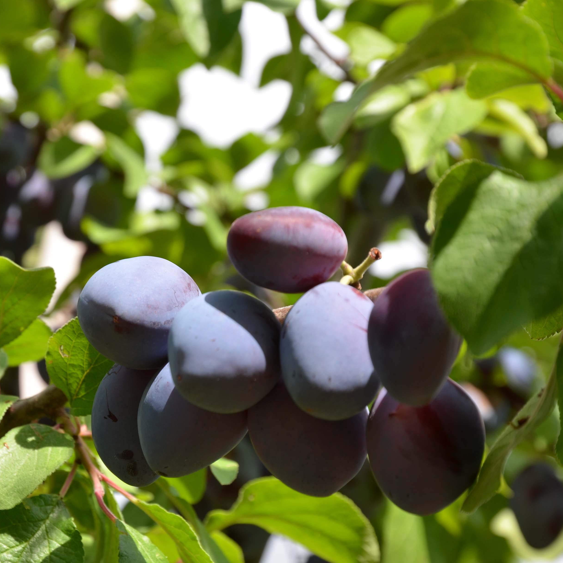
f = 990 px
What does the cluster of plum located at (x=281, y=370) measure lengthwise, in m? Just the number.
0.118

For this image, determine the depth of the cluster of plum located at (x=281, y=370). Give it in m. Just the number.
0.281

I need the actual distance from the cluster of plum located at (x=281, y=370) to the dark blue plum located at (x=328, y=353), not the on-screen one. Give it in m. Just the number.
0.018

